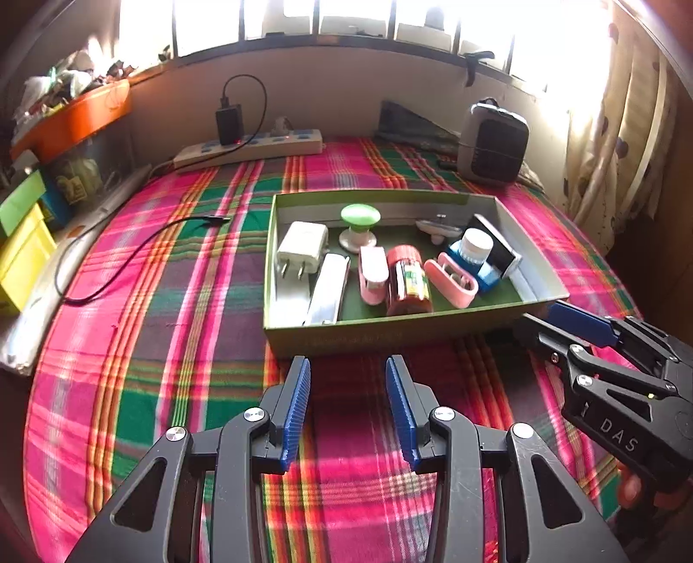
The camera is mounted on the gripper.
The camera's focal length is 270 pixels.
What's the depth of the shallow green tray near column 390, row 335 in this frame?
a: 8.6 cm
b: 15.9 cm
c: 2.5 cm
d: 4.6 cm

b

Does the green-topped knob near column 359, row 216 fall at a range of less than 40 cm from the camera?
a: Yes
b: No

a

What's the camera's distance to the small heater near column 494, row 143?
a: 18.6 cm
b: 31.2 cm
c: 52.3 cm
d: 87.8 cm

b

